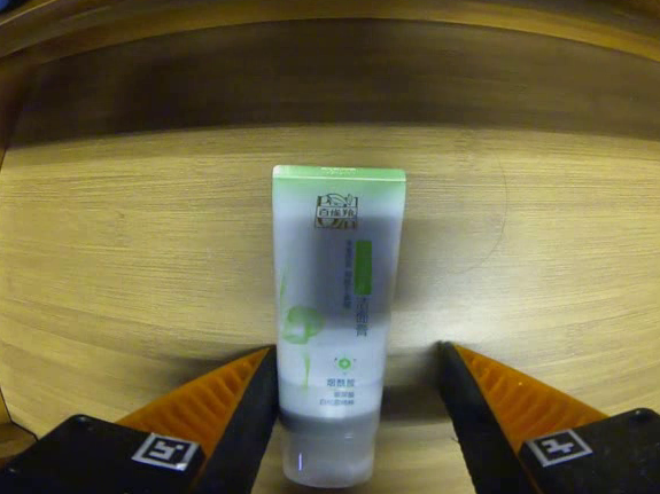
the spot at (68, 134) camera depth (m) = 0.159
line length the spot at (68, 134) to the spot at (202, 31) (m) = 0.096
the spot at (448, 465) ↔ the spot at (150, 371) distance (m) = 0.154
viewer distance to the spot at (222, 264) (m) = 0.156
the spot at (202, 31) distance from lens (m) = 0.149
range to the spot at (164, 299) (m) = 0.157
